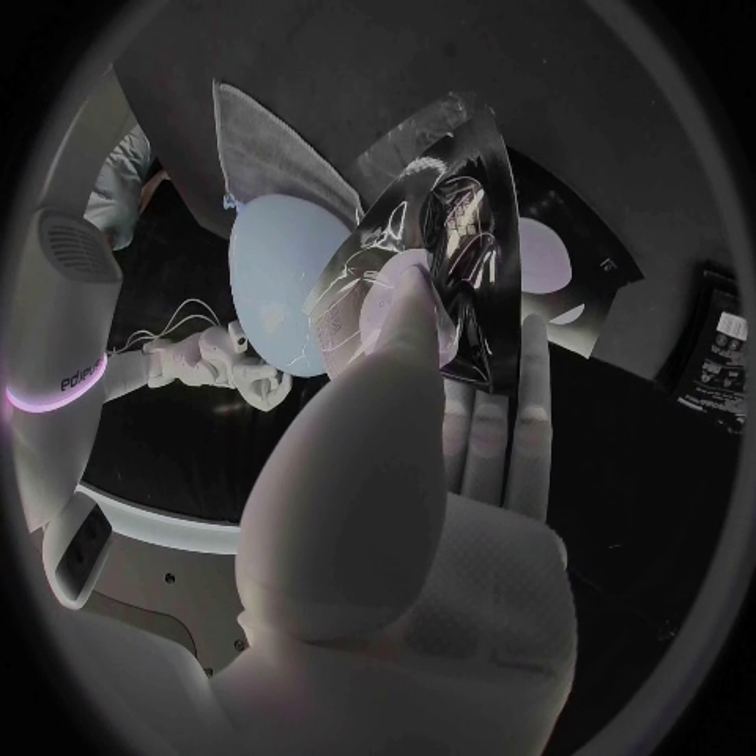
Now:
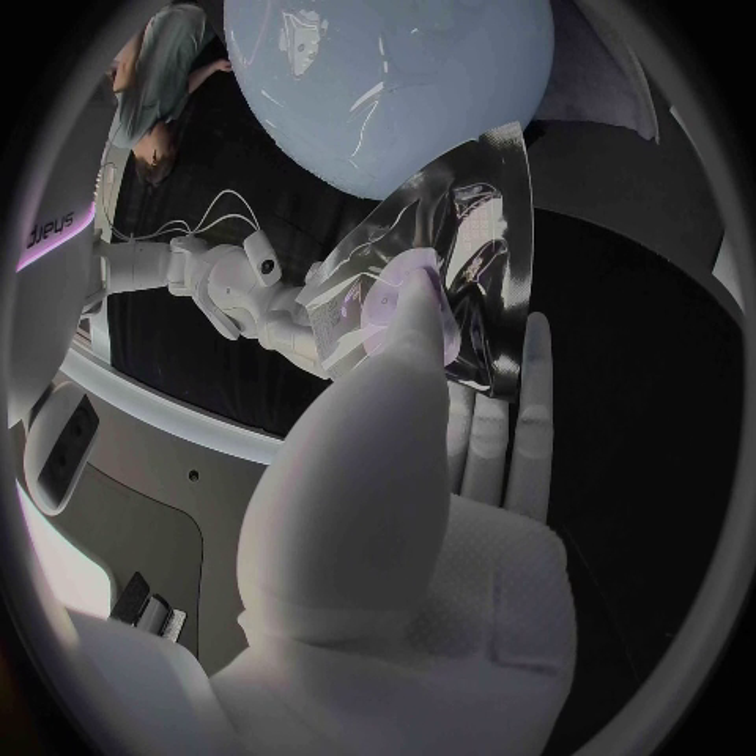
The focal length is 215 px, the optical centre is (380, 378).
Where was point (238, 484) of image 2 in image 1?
[214, 578]
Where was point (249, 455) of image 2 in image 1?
[218, 549]
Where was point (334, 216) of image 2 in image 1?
hidden
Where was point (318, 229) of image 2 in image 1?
hidden
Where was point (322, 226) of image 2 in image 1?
hidden
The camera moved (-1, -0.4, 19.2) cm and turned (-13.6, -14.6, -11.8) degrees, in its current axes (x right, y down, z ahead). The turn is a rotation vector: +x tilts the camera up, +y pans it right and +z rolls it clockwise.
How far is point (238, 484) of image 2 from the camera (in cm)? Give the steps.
In image 1: (214, 578)
Lens distortion: too large to triangulate
Estimated depth ~ 125.4 cm
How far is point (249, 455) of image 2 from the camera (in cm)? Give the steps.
In image 1: (218, 549)
Lens distortion: too large to triangulate
Estimated depth ~ 142.7 cm
